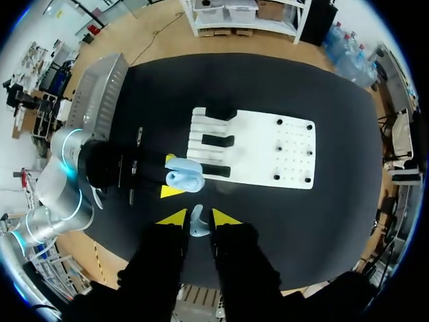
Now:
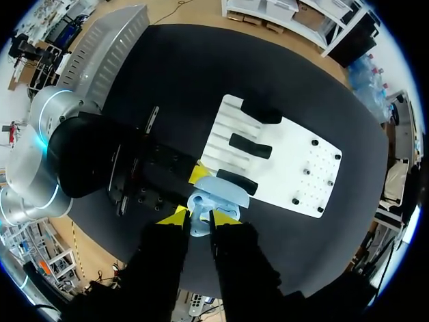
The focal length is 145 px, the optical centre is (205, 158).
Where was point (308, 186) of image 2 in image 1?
[286, 161]
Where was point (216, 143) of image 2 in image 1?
[195, 146]
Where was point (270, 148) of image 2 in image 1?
[233, 136]
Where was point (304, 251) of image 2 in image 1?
[308, 227]
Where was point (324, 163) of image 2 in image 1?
[296, 137]
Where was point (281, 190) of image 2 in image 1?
[259, 170]
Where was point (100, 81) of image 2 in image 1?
[102, 120]
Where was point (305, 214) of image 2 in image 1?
[292, 188]
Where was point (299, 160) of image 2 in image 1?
[269, 140]
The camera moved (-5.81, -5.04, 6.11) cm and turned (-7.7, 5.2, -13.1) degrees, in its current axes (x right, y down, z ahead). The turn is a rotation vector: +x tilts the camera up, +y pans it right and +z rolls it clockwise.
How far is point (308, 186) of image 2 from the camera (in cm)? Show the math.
Same point in image 1: (286, 161)
Lens distortion: too large to triangulate
Depth by eye ≈ 22.9 cm
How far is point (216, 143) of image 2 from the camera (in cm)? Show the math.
Same point in image 1: (195, 146)
Lens distortion: small
Without the rotation = (195, 146) rotated by (7.7, -5.2, 13.1) degrees = (187, 122)
Parallax in x = 187 - 216 = -29 px
Pixels from centre = 187 - 205 = -18 px
Depth = (focal length · move right - pixels from centre · move ahead) / parallax = (145 · (-5.81) - (-18) · 6.11) / (-29) = (-842.45 - (-109.98)) / (-29) = -732.47 / (-29) = 25.3 cm
